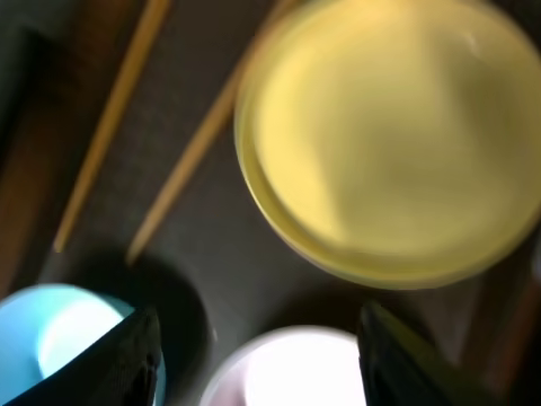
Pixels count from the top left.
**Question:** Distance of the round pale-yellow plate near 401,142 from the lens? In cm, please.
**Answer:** Approx. 23.6 cm

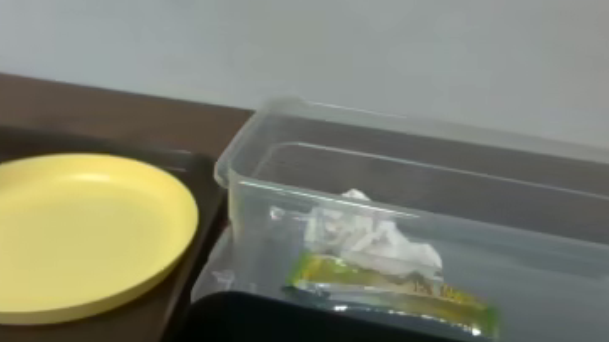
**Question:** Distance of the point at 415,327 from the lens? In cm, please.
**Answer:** Approx. 32.0 cm

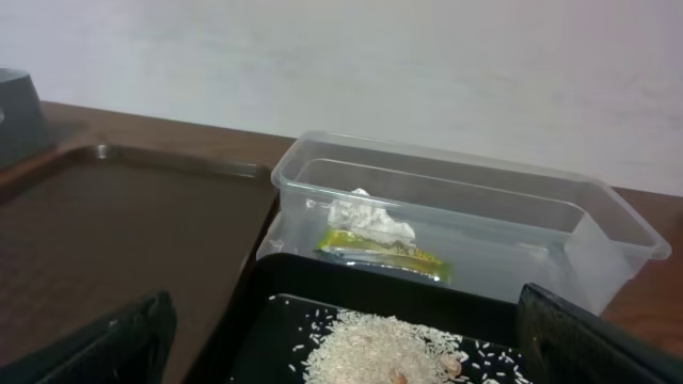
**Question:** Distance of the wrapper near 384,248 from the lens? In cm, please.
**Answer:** Approx. 34.4 cm

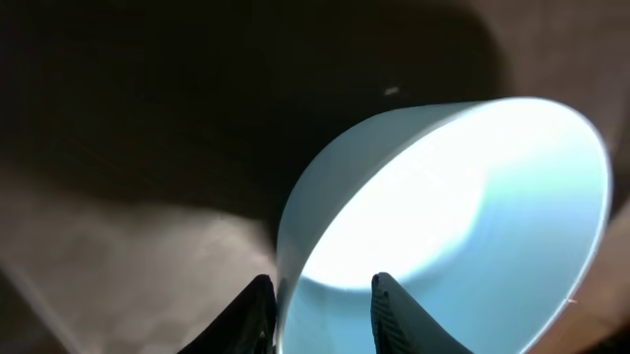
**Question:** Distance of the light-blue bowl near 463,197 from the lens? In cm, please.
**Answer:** Approx. 13.5 cm

